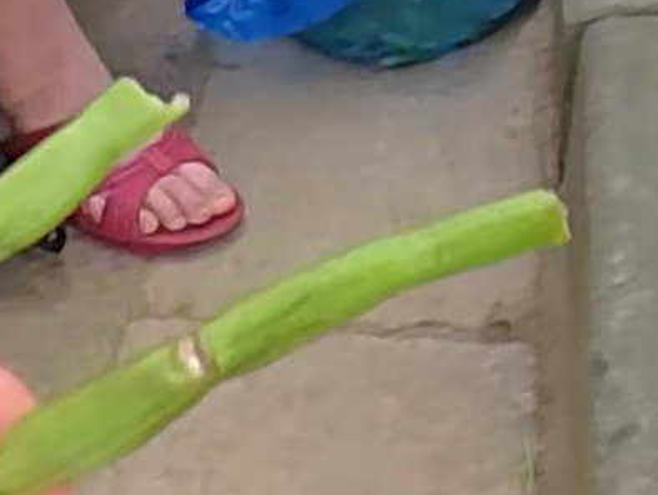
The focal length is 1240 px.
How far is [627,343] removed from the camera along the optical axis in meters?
0.58

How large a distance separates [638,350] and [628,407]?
1.35 inches

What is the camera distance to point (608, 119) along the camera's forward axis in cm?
70.8

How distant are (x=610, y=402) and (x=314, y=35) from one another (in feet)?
1.63

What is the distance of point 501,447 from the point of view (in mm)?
694

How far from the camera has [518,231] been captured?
0.671 ft

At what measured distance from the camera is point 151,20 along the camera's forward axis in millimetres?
1030

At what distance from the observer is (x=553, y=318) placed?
29.45 inches

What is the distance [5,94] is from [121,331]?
199 millimetres

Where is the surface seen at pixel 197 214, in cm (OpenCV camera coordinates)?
(-8.7, -2.2, 81.4)

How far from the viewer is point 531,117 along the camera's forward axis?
2.962 ft

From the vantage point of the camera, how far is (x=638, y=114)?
70.4 centimetres

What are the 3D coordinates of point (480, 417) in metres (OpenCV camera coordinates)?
(0.085, 0.097, 0.710)

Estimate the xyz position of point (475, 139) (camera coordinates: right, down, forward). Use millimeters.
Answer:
(104, -77, 897)

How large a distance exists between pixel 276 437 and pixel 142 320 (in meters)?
0.13

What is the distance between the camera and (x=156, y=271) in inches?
31.46

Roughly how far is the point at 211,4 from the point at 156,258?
0.25 metres
